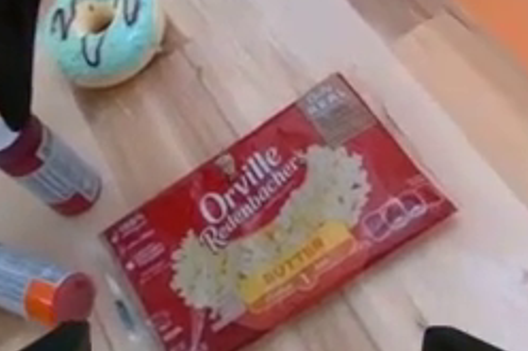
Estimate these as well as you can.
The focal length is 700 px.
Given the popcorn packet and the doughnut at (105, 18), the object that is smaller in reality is the doughnut.
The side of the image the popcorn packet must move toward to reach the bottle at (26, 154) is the left.
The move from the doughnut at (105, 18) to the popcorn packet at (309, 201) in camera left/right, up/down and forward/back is 117 millimetres to the right, 122 millimetres down and 88 millimetres back.
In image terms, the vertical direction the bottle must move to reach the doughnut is up.
